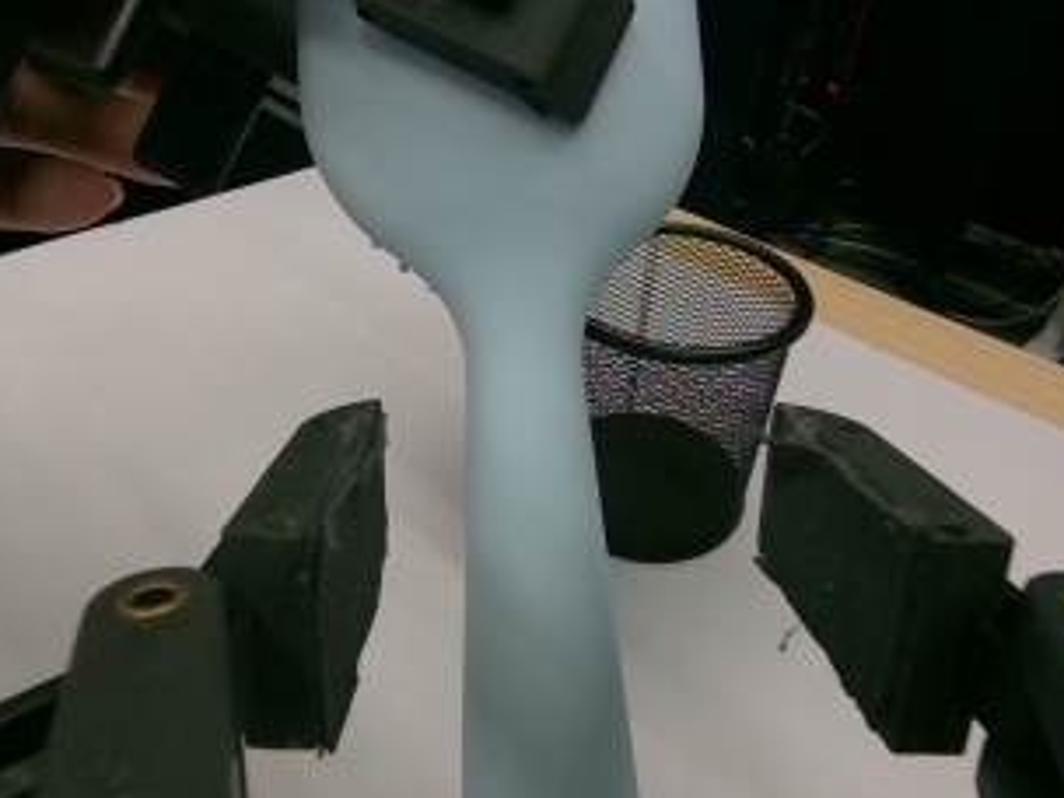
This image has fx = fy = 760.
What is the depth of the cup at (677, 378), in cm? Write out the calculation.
Real size ≈ 12.6 cm
Edge pixels: (615, 556), (728, 235)
Size in pixels = √((728 - 615)² + (556 - 235)²) = 340 px
Distance from the camera = focal length · real size / size in pixels = 760 · 12.6 / 340 = 28.2 cm
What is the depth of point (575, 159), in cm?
12.1
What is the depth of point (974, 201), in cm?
144.0
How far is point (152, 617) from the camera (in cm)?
6.1
